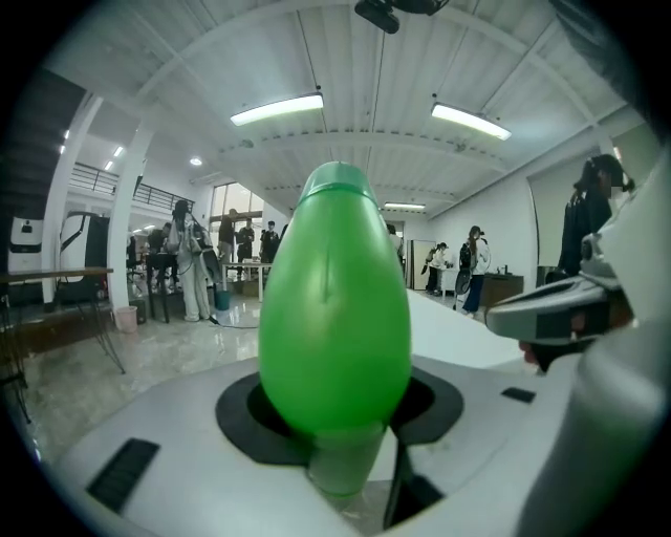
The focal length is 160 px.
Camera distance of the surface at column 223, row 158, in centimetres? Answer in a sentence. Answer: From where the picture was taken, the surface at column 223, row 158 is about 238.8 cm away.
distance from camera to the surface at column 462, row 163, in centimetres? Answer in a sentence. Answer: From where the picture was taken, the surface at column 462, row 163 is about 236.5 cm away.
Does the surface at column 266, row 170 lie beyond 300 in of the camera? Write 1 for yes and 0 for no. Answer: 0
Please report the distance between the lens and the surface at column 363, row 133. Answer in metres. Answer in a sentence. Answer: Looking through the camera, the surface at column 363, row 133 is about 2.082 m away.
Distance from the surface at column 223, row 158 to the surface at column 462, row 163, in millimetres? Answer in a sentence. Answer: The real-world distance between the surface at column 462, row 163 and the surface at column 223, row 158 is approximately 4802 mm.
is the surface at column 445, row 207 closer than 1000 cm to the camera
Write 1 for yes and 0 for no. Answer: 1
